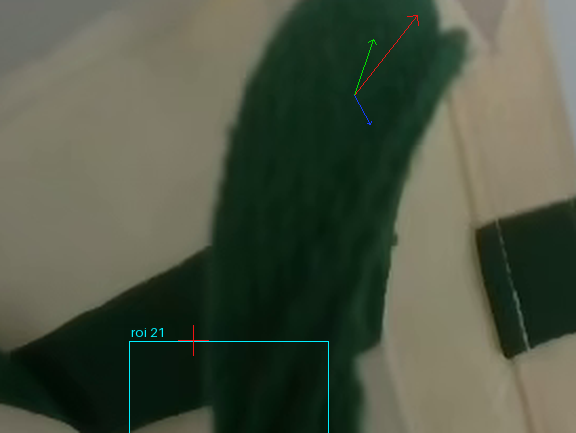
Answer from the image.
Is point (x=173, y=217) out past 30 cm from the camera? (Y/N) Y.
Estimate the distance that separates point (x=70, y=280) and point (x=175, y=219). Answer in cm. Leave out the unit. 4.4
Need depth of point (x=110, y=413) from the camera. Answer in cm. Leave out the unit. 41.6
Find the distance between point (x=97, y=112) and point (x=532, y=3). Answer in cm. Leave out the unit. 16.9
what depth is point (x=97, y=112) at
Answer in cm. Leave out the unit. 45.6
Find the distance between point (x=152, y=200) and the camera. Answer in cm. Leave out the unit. 43.9
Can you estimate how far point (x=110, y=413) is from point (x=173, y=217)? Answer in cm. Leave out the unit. 7.0
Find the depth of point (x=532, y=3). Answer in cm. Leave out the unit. 48.7
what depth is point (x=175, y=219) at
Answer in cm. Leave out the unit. 43.5
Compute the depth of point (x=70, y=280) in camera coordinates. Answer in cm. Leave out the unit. 44.3
